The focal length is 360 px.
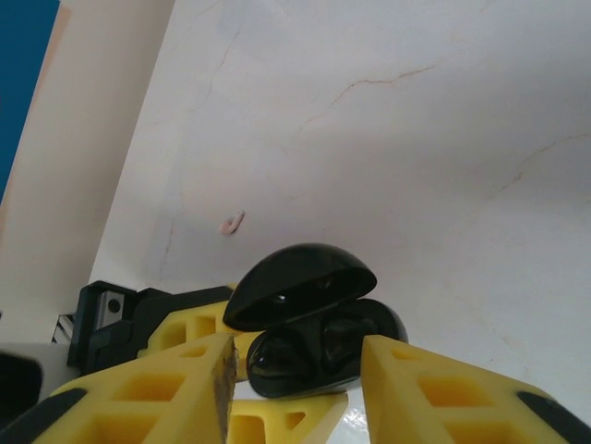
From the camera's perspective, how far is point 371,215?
280 millimetres

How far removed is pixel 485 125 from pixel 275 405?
0.220 m

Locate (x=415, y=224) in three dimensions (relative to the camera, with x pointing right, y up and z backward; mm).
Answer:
(86, -2, -256)

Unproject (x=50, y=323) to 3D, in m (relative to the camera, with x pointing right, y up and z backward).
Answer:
(-0.422, -0.176, -0.623)

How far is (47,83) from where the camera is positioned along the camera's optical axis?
54.4cm

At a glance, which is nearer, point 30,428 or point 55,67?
point 30,428

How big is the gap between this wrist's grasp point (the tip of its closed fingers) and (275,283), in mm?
20

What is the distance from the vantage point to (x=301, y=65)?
1.187 ft

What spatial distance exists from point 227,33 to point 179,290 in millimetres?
327

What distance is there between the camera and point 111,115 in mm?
618

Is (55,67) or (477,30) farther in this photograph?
(55,67)

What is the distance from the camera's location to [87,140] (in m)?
0.600

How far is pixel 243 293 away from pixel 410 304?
0.566 ft

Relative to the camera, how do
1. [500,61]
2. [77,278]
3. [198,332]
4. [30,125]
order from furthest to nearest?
[77,278] → [30,125] → [500,61] → [198,332]

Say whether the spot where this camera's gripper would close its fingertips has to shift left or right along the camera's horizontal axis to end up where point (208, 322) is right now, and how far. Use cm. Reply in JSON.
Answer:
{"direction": "left", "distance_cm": 3.2}

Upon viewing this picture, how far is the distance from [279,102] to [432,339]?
0.264 metres

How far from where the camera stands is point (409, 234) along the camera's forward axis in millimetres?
257

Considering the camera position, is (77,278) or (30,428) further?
(77,278)

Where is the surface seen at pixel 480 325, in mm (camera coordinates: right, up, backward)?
(113, -62, -218)

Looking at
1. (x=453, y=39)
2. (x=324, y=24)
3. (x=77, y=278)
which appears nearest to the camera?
(x=453, y=39)

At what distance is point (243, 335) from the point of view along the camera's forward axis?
0.122 m

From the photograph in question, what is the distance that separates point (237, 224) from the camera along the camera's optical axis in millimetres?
375

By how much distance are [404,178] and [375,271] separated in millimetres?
72

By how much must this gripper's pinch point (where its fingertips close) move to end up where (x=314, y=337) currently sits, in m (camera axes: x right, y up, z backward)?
(0.004, 0.002, -0.007)

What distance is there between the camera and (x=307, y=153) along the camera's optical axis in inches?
13.14

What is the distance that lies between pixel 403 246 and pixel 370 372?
7.29 inches

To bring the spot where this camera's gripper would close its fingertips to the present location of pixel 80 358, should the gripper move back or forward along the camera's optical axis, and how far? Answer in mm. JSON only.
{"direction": "forward", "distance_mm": 45}
